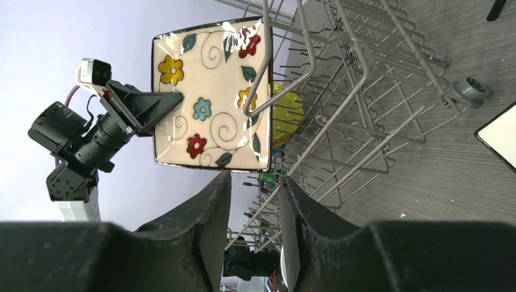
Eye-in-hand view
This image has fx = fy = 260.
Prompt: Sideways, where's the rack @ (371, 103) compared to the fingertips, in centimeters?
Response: right 19.0

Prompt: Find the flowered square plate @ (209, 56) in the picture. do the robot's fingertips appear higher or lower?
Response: Lower.

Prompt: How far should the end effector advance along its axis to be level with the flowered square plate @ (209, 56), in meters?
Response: 0.272

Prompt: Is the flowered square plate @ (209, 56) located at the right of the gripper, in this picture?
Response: No.

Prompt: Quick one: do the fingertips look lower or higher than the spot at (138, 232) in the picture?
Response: Higher.

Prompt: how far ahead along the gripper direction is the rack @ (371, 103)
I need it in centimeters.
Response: 25.4

